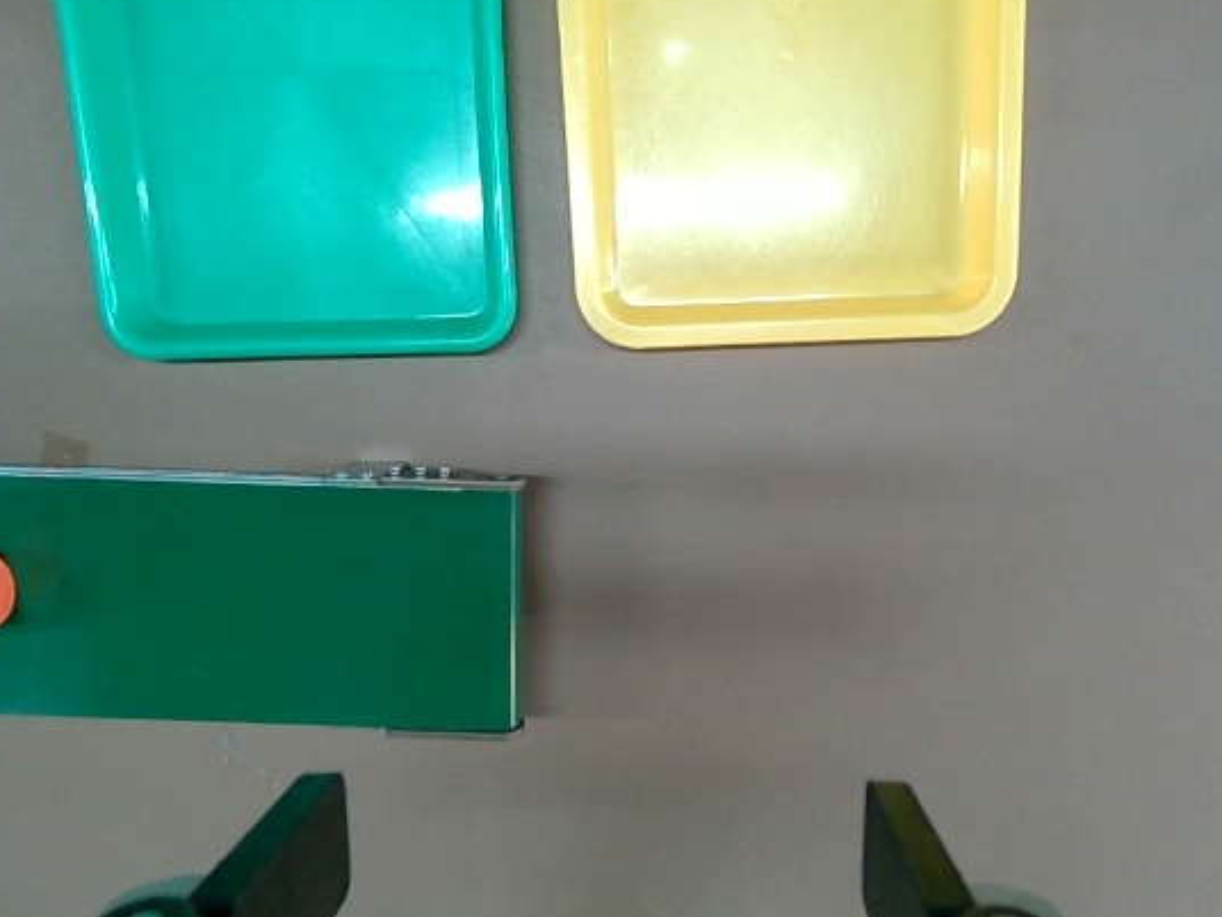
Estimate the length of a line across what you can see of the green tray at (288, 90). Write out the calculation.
Actual size ~ 24.9 cm
Opposite edges: (79, 145), (505, 135)
Size in pixels = sqrt((505 - 79)**2 + (145 - 135)**2) = 426 px
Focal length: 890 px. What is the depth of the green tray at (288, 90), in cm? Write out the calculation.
Distance = focal length * actual size / size in pixels = 890 * 24.9 / 426 = 52.0 cm
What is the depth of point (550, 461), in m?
0.57
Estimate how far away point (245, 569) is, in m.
0.51
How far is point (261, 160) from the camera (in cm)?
53.6
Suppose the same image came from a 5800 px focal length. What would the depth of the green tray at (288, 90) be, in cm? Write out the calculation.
Distance = focal length * actual size / size in pixels = 5800 * 24.9 / 426 = 339.0 cm
